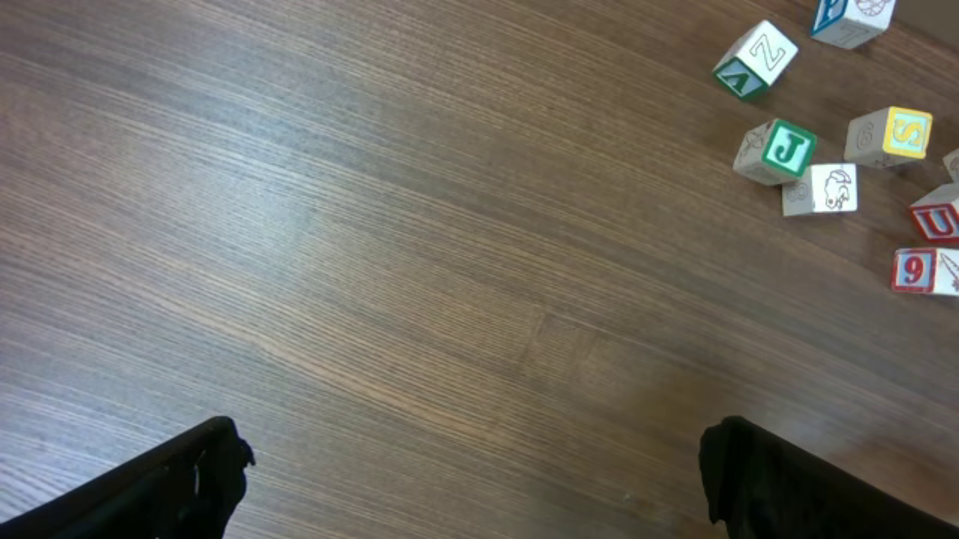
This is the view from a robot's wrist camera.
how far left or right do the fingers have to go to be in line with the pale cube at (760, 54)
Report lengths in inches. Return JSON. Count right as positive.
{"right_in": 7.0}
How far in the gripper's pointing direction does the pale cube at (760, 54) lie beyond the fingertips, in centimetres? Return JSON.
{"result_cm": 26.4}
